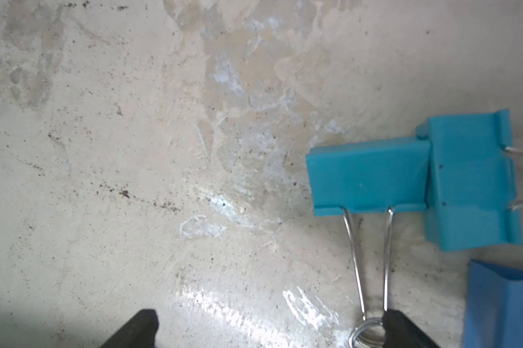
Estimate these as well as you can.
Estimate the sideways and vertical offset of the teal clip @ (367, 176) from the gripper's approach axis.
Shift 4.3 cm to the right and 3.8 cm up.
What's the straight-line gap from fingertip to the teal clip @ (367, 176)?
7.1 cm from the fingertips.
